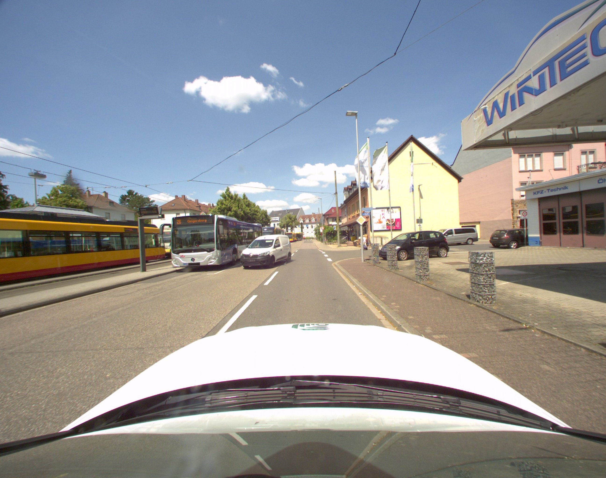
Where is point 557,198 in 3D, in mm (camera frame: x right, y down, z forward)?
(15284, -2374, 13839)

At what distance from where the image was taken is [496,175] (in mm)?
30114

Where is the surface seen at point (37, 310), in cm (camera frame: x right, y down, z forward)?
(-663, 178, 558)

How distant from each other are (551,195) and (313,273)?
16218mm

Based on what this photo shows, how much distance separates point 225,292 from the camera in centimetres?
666

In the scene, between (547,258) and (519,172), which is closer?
(547,258)

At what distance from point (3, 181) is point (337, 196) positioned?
146ft

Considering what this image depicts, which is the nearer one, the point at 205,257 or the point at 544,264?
the point at 544,264

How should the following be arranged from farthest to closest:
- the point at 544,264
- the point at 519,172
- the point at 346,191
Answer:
the point at 346,191
the point at 519,172
the point at 544,264

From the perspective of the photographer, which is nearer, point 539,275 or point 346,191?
point 539,275

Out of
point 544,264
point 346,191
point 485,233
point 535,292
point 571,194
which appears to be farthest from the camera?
point 346,191

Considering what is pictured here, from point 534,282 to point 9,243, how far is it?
22109 millimetres

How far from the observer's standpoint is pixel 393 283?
6664 mm

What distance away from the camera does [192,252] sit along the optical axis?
11.6 m

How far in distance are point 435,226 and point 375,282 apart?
24843 mm

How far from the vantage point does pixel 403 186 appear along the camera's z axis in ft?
90.4

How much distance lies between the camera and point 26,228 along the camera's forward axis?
1069cm

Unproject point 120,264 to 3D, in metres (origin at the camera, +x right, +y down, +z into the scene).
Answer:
(-13.04, 1.84, 15.84)

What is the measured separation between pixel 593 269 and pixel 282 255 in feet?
39.8

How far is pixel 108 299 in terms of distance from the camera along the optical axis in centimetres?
633

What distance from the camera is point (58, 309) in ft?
18.2

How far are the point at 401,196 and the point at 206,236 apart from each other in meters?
22.7

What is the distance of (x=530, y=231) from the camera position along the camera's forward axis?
1560 centimetres
